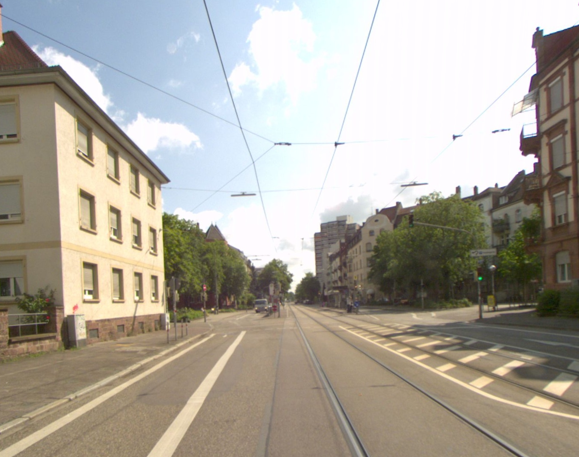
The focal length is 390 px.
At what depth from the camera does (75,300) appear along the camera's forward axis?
14.3 meters

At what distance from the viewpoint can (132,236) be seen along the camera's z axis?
816 inches

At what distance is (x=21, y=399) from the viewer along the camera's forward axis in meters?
6.53

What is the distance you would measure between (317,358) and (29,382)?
24.0 ft

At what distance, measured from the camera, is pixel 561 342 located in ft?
39.6

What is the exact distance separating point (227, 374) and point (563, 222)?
87.8 ft

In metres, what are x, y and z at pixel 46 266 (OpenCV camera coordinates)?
(-9.57, 1.46, 14.50)

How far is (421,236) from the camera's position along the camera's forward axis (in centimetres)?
4657

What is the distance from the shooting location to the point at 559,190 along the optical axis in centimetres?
2710

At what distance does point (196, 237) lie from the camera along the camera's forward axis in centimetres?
5645

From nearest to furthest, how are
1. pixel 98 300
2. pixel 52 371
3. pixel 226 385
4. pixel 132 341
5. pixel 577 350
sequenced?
pixel 226 385 < pixel 52 371 < pixel 577 350 < pixel 98 300 < pixel 132 341

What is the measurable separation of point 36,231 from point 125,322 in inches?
260

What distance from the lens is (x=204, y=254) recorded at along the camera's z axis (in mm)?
67267

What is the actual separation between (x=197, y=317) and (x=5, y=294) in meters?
29.2

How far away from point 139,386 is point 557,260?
92.5 feet

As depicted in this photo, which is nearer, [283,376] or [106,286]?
[283,376]

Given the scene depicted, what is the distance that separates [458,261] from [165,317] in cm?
3523

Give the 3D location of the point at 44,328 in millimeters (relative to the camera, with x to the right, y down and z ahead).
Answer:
(-8804, 3514, 12829)

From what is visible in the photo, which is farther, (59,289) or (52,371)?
(59,289)

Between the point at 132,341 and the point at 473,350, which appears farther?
the point at 132,341

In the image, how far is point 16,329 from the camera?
13.2 meters

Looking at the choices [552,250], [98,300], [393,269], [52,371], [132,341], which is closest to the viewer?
[52,371]

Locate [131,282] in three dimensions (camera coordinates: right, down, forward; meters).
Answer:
(-8.49, 2.85, 19.83)
